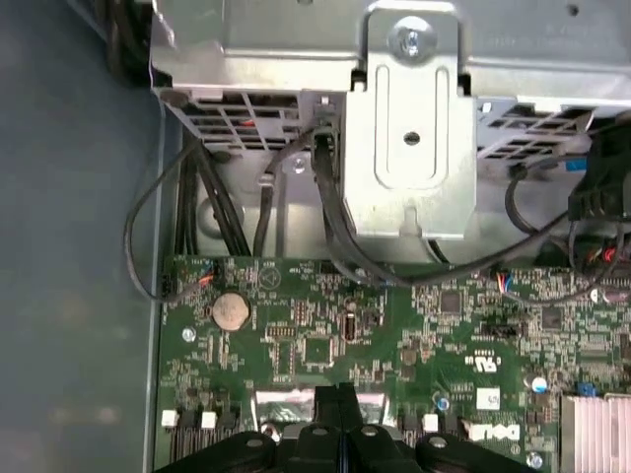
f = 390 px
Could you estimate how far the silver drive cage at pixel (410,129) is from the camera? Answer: 142 millimeters.
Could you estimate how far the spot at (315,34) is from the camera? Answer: 144 millimeters.
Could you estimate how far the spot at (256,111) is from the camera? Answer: 169 millimeters.
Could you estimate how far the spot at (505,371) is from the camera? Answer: 218 millimeters.
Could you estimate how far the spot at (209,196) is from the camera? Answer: 231 millimeters.
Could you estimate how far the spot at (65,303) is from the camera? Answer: 135 millimeters.
